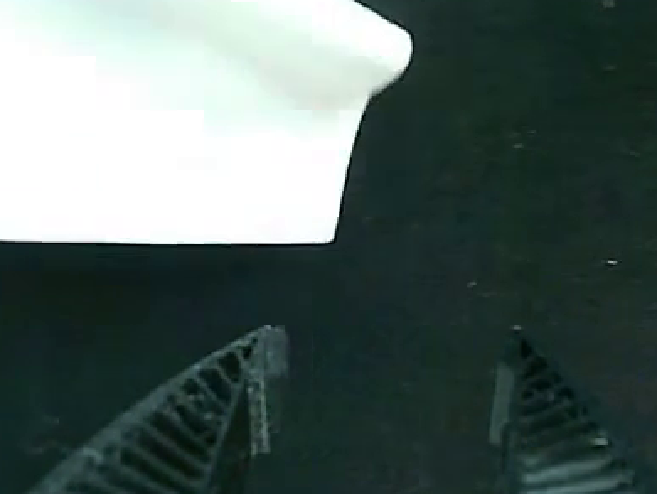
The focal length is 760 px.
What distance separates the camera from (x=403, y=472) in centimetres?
21.0

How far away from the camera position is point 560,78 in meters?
0.186

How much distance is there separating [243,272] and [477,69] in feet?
0.250

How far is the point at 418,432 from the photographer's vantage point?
0.681 feet

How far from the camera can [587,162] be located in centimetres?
19.2

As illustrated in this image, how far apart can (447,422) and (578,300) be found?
4.7cm

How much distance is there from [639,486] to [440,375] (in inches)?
4.28

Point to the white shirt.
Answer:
(61,93)

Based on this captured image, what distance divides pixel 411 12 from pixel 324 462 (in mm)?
119

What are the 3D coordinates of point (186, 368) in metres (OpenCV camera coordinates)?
(-0.037, 0.032, 0.201)

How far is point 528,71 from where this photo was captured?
18.6 cm

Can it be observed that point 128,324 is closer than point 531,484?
No

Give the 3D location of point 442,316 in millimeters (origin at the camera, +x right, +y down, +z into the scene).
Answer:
(29, 18, 200)

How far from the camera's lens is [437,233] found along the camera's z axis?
195mm

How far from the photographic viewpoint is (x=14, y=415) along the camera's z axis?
0.665 ft

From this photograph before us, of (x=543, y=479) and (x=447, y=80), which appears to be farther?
(x=447, y=80)

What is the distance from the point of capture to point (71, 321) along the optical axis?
0.646ft
